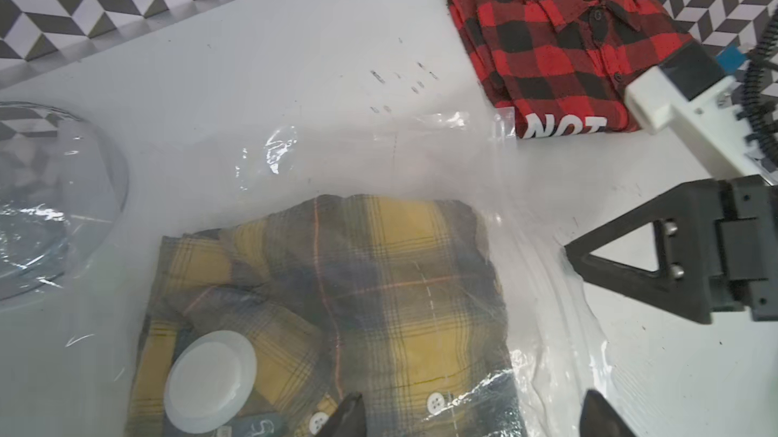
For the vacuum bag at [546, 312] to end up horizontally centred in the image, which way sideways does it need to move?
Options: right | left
left
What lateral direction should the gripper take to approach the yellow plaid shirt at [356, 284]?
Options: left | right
left
